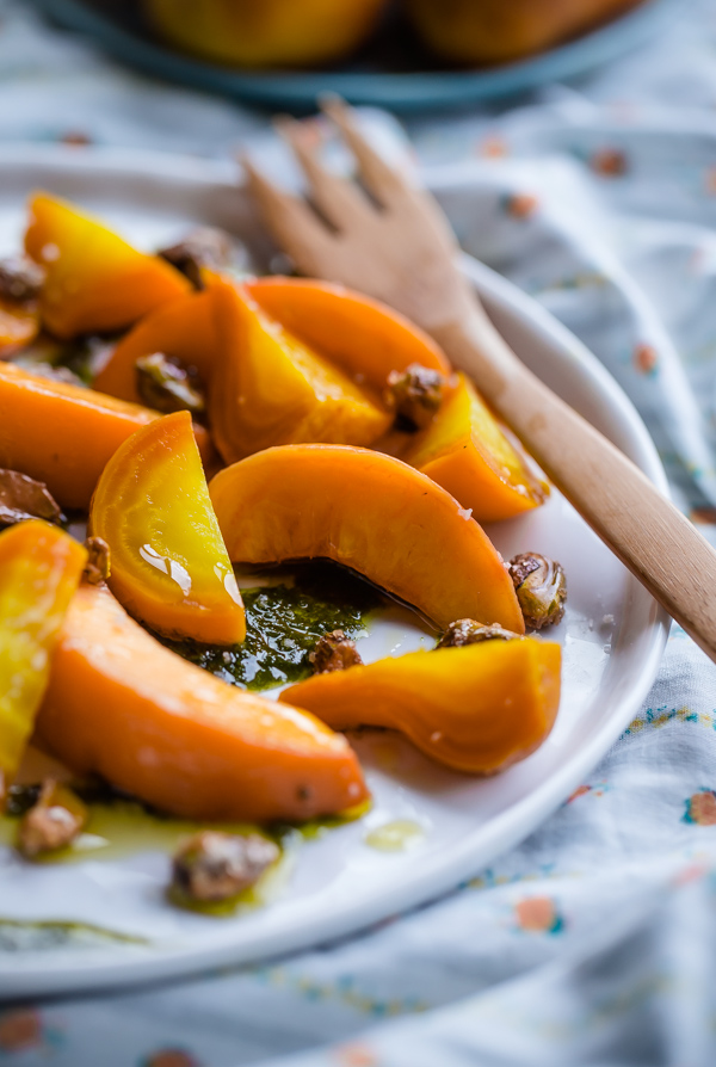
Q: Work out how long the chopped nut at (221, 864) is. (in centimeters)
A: 1.8 cm or so.
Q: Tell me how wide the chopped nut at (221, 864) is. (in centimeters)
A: About 1.1 cm, judging by the image.
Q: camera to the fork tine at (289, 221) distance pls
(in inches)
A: Depth: 15.9 in.
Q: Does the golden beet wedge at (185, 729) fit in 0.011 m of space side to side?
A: No
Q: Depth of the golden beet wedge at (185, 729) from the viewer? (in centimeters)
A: Somewhere near 25.8 cm.
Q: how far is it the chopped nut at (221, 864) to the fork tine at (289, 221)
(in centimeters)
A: That's roughly 20.3 cm.
